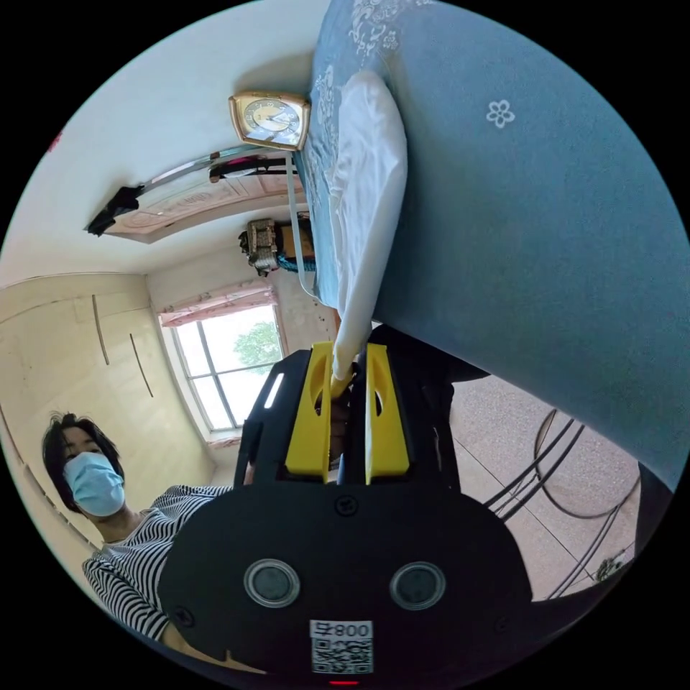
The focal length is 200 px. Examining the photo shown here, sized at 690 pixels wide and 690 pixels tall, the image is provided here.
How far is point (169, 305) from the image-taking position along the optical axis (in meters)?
2.917

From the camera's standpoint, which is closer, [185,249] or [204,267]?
[185,249]

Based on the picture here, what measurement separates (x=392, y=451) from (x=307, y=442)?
0.030 m

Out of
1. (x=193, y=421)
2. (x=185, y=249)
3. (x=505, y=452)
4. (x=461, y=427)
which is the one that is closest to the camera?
(x=505, y=452)

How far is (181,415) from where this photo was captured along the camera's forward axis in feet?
11.185

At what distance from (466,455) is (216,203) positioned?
3161mm

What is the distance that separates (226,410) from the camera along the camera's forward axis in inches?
161.81

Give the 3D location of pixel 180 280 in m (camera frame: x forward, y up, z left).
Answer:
(2.851, 1.291, 3.092)

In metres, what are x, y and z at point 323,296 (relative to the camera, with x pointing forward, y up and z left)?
(1.051, 0.288, 0.127)

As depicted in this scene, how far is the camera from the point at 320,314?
3.670 meters

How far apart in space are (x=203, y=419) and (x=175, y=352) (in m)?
1.733

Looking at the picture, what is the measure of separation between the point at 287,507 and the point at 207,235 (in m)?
3.356

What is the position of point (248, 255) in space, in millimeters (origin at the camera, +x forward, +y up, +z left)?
(2345, 1270, 1330)

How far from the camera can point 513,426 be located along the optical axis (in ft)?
2.134

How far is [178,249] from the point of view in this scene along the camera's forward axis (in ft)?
7.366

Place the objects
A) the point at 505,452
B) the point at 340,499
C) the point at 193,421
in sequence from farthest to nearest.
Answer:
1. the point at 193,421
2. the point at 505,452
3. the point at 340,499

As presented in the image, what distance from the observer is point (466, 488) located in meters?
0.981

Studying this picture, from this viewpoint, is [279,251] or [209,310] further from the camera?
[209,310]

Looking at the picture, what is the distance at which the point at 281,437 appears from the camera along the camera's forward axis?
2.64 inches

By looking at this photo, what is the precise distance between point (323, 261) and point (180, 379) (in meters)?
4.531

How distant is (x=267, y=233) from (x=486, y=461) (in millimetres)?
3101

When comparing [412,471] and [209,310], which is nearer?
[412,471]

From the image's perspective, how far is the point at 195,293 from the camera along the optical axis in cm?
299.8
